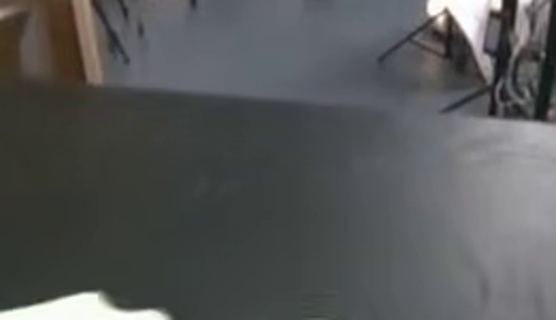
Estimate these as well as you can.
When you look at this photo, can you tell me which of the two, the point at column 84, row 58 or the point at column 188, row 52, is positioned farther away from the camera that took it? point at column 188, row 52
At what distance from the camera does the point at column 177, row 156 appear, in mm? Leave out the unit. 514
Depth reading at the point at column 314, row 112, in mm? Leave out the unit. 585
